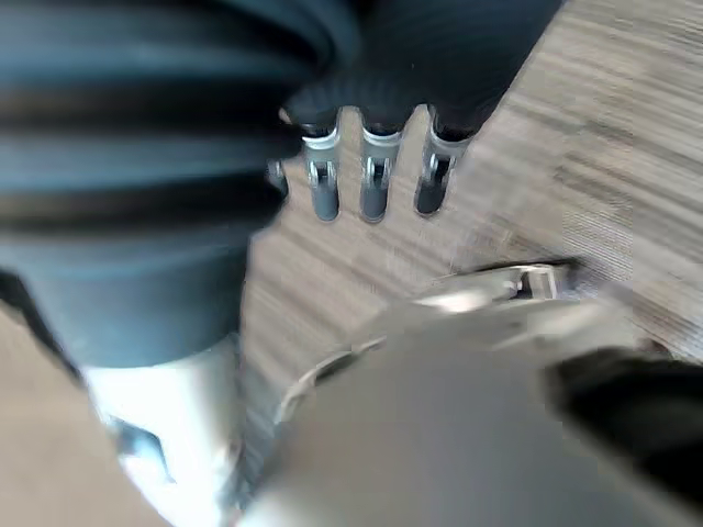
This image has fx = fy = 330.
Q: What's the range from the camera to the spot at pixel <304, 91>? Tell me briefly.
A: It's 74 mm away.
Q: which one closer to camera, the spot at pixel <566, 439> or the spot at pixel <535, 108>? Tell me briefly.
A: The spot at pixel <566, 439> is closer to the camera.
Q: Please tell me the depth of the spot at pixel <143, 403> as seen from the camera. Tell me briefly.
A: About 74 mm.
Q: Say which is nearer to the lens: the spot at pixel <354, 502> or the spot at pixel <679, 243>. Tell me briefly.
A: The spot at pixel <354, 502>, by the look of it.
